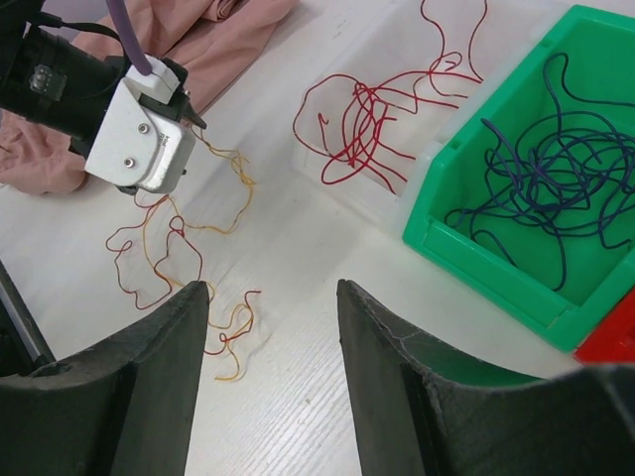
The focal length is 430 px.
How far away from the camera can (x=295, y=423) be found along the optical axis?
0.310 metres

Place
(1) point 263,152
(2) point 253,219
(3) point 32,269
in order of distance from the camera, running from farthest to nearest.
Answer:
(3) point 32,269, (1) point 263,152, (2) point 253,219

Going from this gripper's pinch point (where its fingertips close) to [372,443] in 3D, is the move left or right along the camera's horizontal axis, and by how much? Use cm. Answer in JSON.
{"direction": "right", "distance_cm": 2.9}

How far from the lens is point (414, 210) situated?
300 millimetres

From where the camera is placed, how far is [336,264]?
0.353 metres

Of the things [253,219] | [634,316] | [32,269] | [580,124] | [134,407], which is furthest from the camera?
[32,269]

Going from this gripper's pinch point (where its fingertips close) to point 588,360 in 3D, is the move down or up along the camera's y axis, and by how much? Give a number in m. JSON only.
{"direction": "down", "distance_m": 0.050}

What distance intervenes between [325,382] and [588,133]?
0.260 m

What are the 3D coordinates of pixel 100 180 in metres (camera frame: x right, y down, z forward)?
(-0.259, -0.068, 0.487)

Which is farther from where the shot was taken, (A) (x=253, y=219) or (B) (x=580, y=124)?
(A) (x=253, y=219)

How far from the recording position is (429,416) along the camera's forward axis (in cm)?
6.3

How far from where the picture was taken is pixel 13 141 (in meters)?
0.495

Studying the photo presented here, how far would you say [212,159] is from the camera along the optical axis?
0.444m

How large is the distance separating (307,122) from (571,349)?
289 millimetres

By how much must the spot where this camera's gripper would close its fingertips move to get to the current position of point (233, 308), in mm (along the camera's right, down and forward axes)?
(-56, 44, 215)

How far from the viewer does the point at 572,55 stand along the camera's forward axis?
302mm

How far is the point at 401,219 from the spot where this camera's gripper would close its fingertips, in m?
0.179

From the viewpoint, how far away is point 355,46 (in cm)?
44.5

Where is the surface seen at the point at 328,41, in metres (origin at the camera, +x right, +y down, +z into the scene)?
(0.011, -0.212, 0.465)

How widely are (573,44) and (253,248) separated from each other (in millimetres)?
277

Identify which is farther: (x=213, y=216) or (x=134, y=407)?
(x=213, y=216)

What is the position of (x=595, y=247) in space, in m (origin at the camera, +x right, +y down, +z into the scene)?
(0.180, 0.006, 0.298)

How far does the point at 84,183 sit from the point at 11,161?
3.69 inches

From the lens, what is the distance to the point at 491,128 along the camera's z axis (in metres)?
0.274

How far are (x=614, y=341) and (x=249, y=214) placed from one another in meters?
0.282

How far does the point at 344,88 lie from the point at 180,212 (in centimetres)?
20.6

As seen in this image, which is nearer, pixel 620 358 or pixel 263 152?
pixel 620 358
